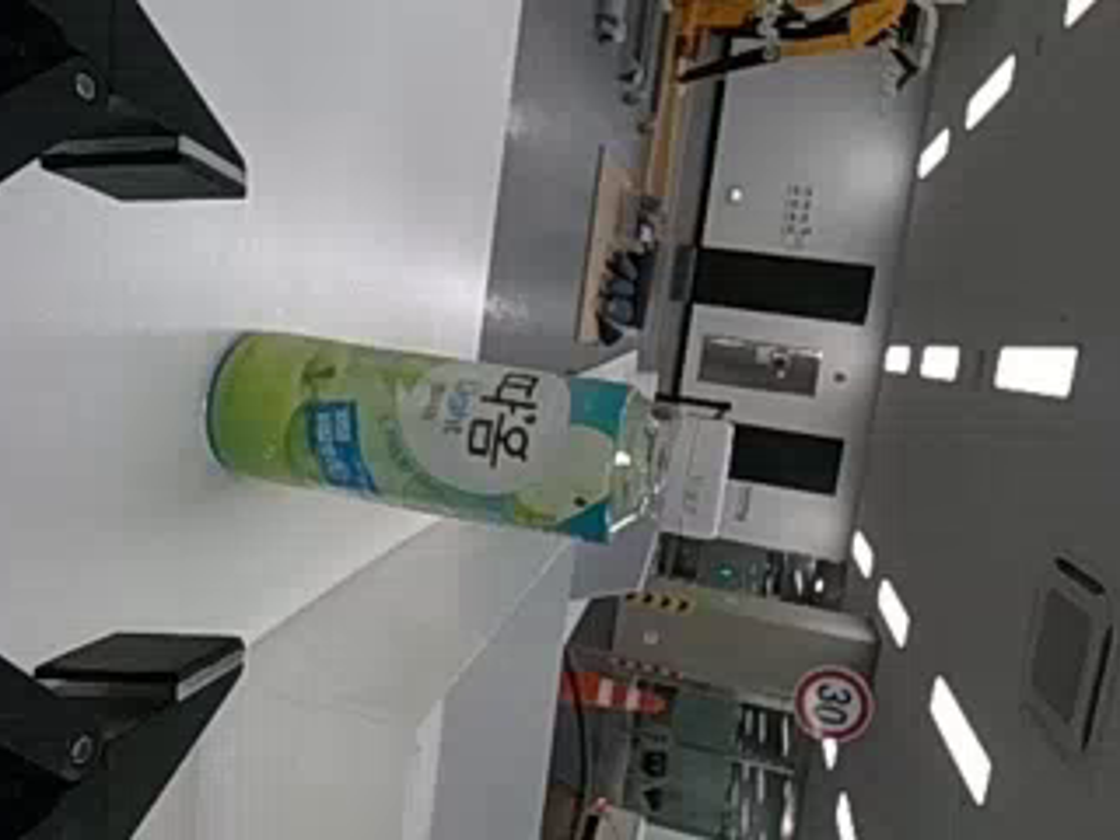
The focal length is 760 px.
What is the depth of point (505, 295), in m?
3.491
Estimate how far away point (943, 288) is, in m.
7.834
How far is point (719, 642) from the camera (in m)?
8.149
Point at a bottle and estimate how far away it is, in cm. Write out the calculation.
Pixel: (495, 446)
Opposite edges: (424, 509), (450, 360)
Span in pixels = √((450 − 424)² + (509 − 360)²) = 151 px
Actual span ≈ 5.1 cm
Distance = focal length × actual span ÷ span in pixels = 760 × 5.1 ÷ 151 = 25.7 cm
